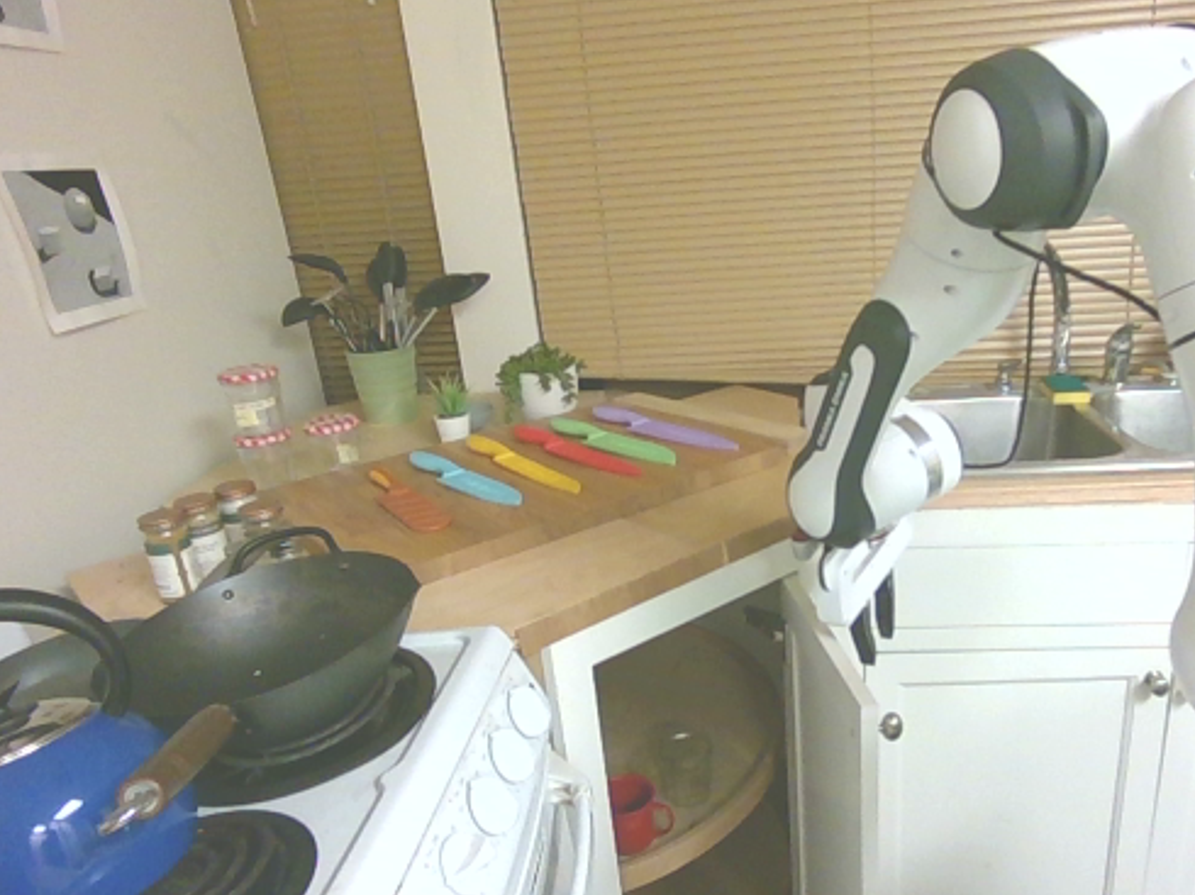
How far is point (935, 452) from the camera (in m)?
0.909
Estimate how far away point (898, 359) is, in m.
0.766
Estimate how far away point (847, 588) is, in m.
1.022
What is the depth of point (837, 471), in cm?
85.7
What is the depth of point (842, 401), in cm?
82.3
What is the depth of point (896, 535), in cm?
111.1
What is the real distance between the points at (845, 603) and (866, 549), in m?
0.073
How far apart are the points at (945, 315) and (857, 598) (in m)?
0.381
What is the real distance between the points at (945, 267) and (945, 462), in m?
0.233
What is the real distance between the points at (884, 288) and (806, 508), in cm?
21.6
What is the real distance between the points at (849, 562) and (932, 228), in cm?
39.5
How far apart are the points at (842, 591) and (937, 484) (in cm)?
16.2
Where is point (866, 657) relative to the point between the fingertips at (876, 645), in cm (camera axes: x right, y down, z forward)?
-1.7, 1.0, -3.3
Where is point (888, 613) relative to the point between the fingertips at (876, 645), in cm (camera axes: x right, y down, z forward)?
1.5, -3.8, 0.1
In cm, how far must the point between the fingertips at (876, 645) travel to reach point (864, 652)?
4.2
